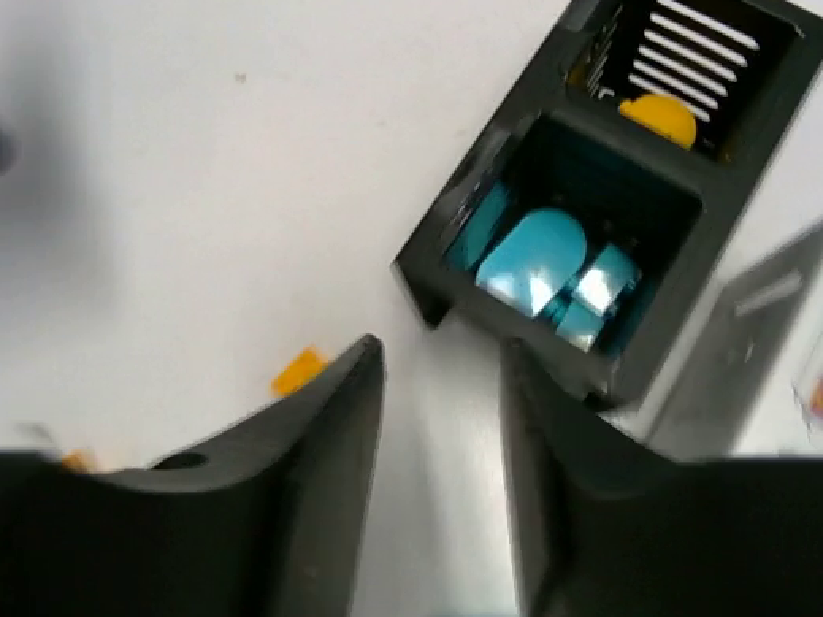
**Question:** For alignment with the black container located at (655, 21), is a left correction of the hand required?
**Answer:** No.

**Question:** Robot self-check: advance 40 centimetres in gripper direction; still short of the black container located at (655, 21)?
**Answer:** No.

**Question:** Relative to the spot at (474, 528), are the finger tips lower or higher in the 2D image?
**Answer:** Higher.

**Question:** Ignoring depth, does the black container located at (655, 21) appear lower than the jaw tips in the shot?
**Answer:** No.

